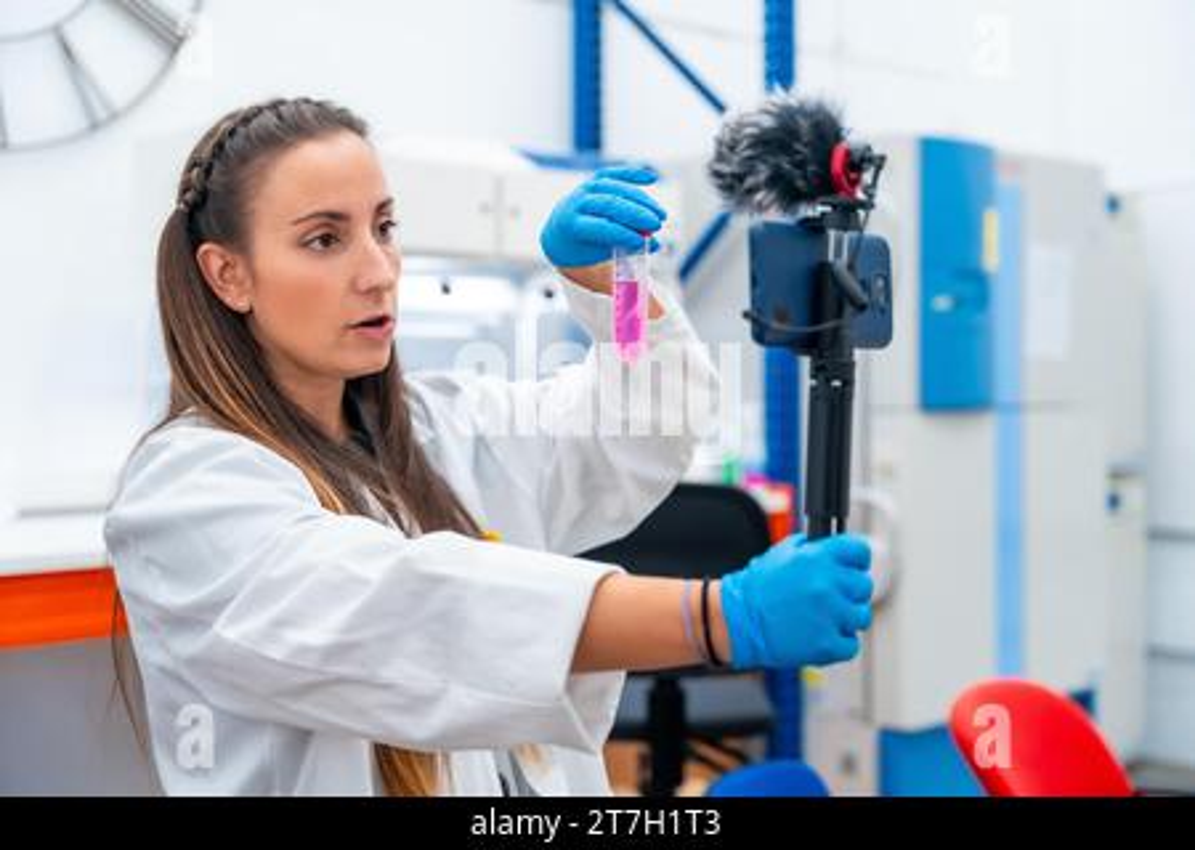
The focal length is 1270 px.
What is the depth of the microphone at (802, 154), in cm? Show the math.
Edges: (710, 154), (877, 154)
True size parallel to the image plane: about 11.2 cm
Size in the image = 877 - 710 = 167 px
Distance = focal length * true size / size in the image = 1270 * 11.2 / 167 = 85.2 cm
